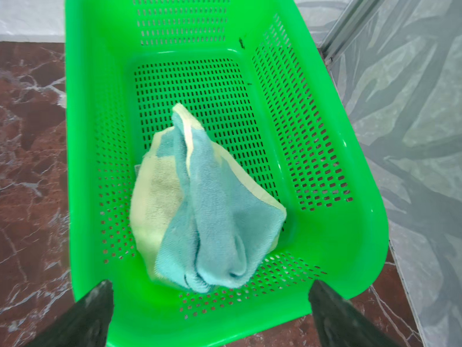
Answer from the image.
* **the green basket near (361,242) forward distance from tips along the approach axis:** 7.0 centimeters.
* **L/R of the green basket near (361,242) w.r.t. gripper:** Right.
